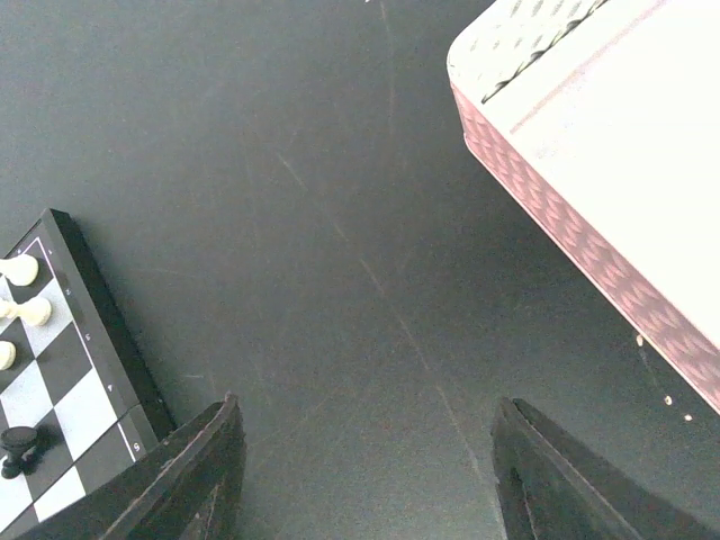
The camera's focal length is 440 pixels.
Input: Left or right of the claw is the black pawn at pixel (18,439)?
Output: left
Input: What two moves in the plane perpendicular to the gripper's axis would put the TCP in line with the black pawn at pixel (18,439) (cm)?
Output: 16.8 centimeters left, then 9.4 centimeters down
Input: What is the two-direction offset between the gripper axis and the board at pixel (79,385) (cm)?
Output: 14.3 centimeters left, then 7.5 centimeters down
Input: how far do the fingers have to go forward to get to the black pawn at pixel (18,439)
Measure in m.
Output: 0.080 meters
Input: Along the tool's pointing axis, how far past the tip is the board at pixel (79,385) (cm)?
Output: 9.7 centimeters
